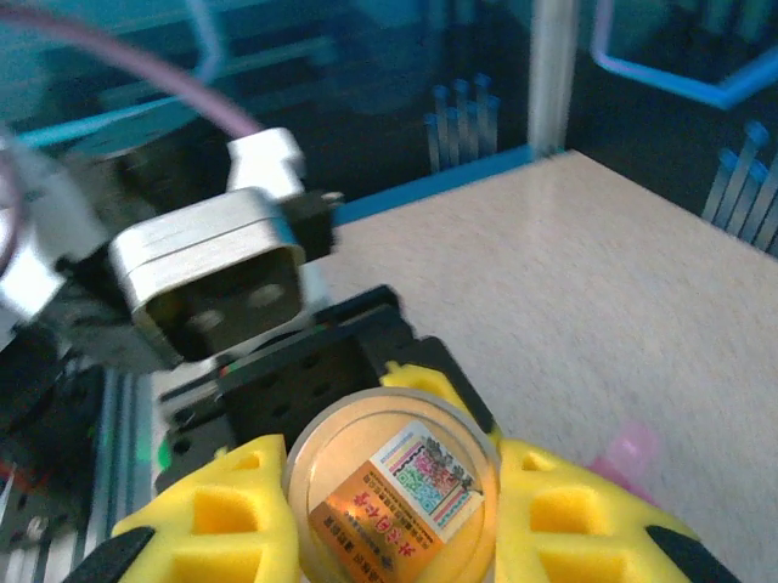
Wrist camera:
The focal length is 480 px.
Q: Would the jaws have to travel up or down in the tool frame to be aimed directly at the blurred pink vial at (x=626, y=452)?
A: down
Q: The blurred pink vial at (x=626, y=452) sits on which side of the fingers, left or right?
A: right
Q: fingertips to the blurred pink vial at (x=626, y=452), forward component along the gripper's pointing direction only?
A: 20 centimetres
